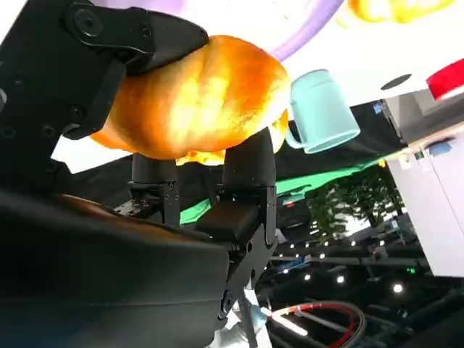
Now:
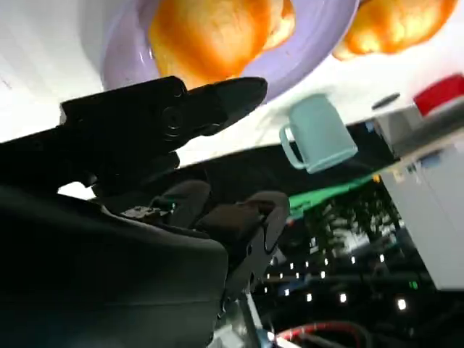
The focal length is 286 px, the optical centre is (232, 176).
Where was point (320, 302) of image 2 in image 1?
[317, 283]
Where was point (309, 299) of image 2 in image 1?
[307, 279]
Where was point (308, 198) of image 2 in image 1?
[309, 181]
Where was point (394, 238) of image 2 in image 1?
[396, 223]
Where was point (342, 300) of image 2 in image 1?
[339, 282]
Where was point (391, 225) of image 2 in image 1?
[394, 211]
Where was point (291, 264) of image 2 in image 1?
[292, 245]
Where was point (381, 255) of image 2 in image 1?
[382, 240]
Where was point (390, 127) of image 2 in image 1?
[400, 110]
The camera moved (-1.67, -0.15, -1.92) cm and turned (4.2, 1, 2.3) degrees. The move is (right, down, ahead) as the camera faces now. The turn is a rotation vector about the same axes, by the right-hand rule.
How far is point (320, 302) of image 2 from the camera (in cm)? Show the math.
Same point in image 1: (317, 283)
Lens distortion: small
With the camera's turn undone = (317, 283) rotated by (-4.2, -1, -2.3) degrees = (319, 303)
Parallax in x = 319 - 320 = -1 px, too small to triangulate
Depth by eye ≈ 439.7 cm
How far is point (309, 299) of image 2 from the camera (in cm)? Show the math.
Same point in image 1: (307, 279)
Lens distortion: small
With the camera's turn undone = (307, 279) rotated by (-4.2, -1, -2.3) degrees = (308, 300)
Parallax in x = 308 - 309 = -1 px, too small to triangulate
Depth by eye ≈ 449.5 cm
